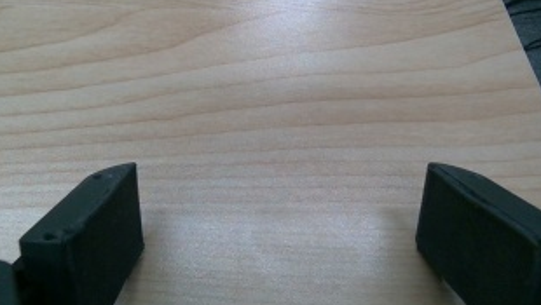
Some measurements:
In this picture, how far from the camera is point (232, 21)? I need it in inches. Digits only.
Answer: 5.7
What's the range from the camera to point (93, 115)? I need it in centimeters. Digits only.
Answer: 12.0
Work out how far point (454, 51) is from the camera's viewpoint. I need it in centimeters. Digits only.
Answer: 14.2
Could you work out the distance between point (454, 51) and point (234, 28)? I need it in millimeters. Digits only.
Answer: 81
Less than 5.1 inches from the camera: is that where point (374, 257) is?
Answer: Yes
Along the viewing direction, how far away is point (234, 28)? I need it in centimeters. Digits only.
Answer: 14.3
